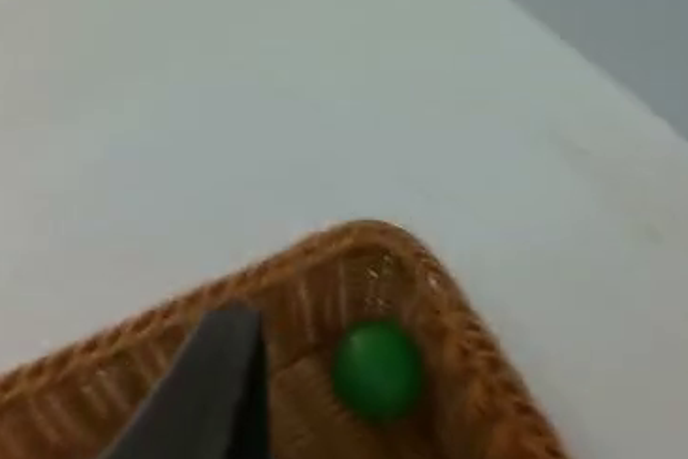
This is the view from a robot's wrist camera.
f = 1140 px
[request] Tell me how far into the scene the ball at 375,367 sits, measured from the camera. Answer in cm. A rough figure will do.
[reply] Depth: 53 cm.
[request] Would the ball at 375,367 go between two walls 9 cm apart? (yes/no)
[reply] Yes.
